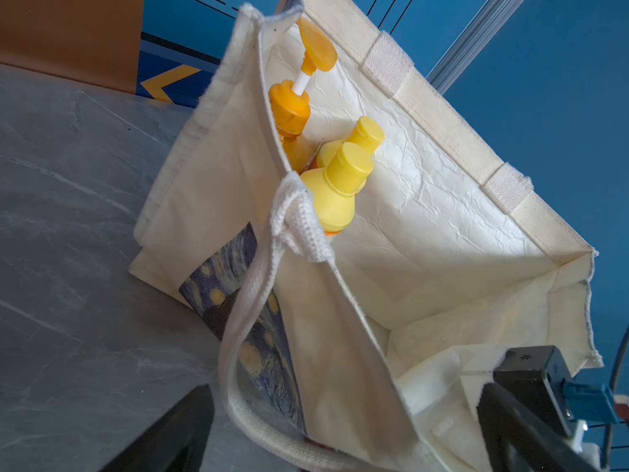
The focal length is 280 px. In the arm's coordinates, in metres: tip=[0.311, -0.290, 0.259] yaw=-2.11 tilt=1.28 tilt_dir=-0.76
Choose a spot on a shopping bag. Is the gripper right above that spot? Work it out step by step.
Shopping bag: at (449, 229)
Going straight down, the gripper lands at: (186, 467)
Offset right in the image ~ 0.157 m
Offset up in the image ~ 0.189 m
Image right, in the arm's axes = (cos(yaw), sin(yaw)) = (cos(-2.11), sin(-2.11)) = (-0.513, -0.858)
Image up, in the arm's axes = (-sin(yaw), cos(yaw)) = (0.858, -0.513)
Move = offset right * image right + offset up * image up = 0.157 * (-0.513, -0.858) + 0.189 * (0.858, -0.513) = (0.082, -0.232) m
Goal = tip + move = (0.311, -0.290) + (0.082, -0.232) = (0.393, -0.522) m
Distance to move = sqrt(0.082**2 + (-0.232)**2) = 0.246 m
Lined up (within 0.02 m)? 0.246 >= 0.02, so no
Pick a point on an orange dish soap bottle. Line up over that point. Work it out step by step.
Orange dish soap bottle: at (289, 100)
Going straight down, the gripper lands at: (186, 467)
Offset right in the image ~ -0.045 m (as if seen from straight overhead; perspective puts the point's pixel right of the landing spot)
Offset up in the image ~ 0.194 m
Image right, in the arm's axes = (cos(yaw), sin(yaw)) = (cos(-2.11), sin(-2.11)) = (-0.513, -0.858)
Image up, in the arm's axes = (-sin(yaw), cos(yaw)) = (0.858, -0.513)
Move = offset right * image right + offset up * image up = -0.045 * (-0.513, -0.858) + 0.194 * (0.858, -0.513) = (0.190, -0.061) m
Goal = tip + move = (0.311, -0.290) + (0.190, -0.061) = (0.501, -0.351) m
Distance to move = sqrt(0.190**2 + (-0.061)**2) = 0.200 m
Lined up before moving (within 0.02 m)? 0.200 >= 0.02, so no
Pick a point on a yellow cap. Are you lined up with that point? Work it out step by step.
Yellow cap: at (350, 167)
Going straight down, the gripper lands at: (186, 467)
Offset right in the image ~ 0.008 m
Offset up in the image ~ 0.147 m
Image right, in the arm's axes = (cos(yaw), sin(yaw)) = (cos(-2.11), sin(-2.11)) = (-0.513, -0.858)
Image up, in the arm's axes = (-sin(yaw), cos(yaw)) = (0.858, -0.513)
Move = offset right * image right + offset up * image up = 0.008 * (-0.513, -0.858) + 0.147 * (0.858, -0.513) = (0.122, -0.082) m
Goal = tip + move = (0.311, -0.290) + (0.122, -0.082) = (0.433, -0.372) m
Distance to move = sqrt(0.122**2 + (-0.082)**2) = 0.147 m
Lined up (within 0.02 m)? 0.147 >= 0.02, so no
